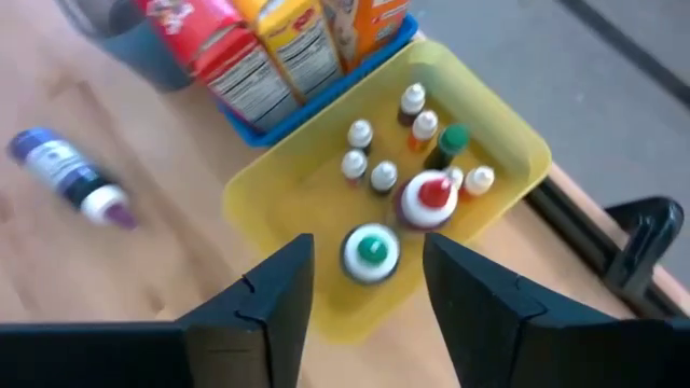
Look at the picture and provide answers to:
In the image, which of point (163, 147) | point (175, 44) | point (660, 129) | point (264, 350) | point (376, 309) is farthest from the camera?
point (660, 129)

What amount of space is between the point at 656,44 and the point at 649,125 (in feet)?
1.087

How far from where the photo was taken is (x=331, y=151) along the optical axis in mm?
284

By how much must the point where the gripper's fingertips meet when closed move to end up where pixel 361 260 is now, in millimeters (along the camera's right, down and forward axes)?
(-1, 15, 67)

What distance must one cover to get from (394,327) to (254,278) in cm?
21.2

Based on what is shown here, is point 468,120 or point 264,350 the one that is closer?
point 264,350

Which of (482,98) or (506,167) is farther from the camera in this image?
(506,167)

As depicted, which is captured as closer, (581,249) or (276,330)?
(276,330)

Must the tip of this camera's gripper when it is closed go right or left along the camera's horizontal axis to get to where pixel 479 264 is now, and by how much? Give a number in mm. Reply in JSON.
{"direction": "right", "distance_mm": 21}

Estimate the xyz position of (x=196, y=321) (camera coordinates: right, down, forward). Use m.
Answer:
(-0.023, 0.020, 0.056)

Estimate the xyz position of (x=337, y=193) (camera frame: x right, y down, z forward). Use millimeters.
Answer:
(-3, 0, 288)

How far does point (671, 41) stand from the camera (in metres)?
1.268

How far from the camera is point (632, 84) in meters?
1.232

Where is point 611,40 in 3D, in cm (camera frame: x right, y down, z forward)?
(99.5, -56.5, 128.0)

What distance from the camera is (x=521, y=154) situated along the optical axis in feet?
0.786

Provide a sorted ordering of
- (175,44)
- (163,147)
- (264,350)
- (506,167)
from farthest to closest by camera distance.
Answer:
(163,147) > (506,167) > (175,44) > (264,350)

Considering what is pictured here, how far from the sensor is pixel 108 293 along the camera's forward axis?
0.901ft

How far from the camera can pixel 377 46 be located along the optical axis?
0.864ft

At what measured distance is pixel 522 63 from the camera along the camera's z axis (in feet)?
4.163

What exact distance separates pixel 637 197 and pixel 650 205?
3.730 ft

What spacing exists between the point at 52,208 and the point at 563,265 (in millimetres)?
418

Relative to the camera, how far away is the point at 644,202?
27.0 cm

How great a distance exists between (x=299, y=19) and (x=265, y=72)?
3.8 cm

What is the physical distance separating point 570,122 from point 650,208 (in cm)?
113.5

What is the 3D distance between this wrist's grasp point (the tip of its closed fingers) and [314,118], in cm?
14.2

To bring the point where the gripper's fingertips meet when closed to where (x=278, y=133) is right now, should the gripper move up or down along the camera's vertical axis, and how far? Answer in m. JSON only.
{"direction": "up", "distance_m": 0.060}

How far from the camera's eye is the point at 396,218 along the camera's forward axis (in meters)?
0.209
